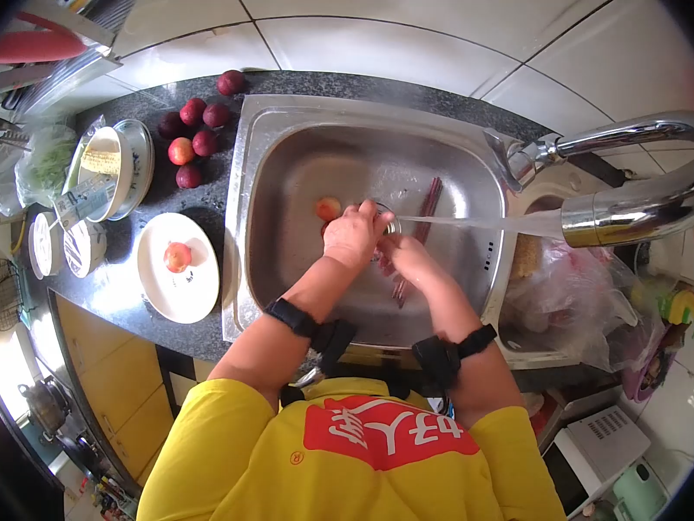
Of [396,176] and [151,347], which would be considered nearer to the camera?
[396,176]

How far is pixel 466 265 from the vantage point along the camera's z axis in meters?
0.471

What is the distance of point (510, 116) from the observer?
32.5 centimetres

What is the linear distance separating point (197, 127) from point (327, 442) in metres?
0.435

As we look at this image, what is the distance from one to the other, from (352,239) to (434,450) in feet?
0.903

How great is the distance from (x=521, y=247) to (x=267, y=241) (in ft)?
1.466

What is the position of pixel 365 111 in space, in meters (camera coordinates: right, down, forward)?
(0.027, -0.209, 0.333)

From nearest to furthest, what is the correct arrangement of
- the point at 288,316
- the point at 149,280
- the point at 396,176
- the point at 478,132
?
the point at 288,316 < the point at 478,132 < the point at 149,280 < the point at 396,176

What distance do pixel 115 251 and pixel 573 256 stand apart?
2.950 feet

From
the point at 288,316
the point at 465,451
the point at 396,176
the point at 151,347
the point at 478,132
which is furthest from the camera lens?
the point at 151,347

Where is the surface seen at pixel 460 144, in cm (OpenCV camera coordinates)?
(16.6, -16.8, 33.7)

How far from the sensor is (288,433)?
0.626 feet

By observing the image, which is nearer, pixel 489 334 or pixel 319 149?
pixel 489 334

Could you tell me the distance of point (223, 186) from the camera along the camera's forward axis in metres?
0.359

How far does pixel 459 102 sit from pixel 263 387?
1.523ft

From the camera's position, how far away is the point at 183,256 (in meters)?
0.343

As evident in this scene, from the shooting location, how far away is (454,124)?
1.093 feet

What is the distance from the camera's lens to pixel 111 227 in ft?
1.265

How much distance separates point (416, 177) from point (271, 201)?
0.899 ft

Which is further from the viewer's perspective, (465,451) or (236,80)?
(236,80)

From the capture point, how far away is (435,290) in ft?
1.119

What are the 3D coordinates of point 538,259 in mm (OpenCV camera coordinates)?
(371, -1, 422)

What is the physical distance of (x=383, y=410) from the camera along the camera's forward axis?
0.863ft
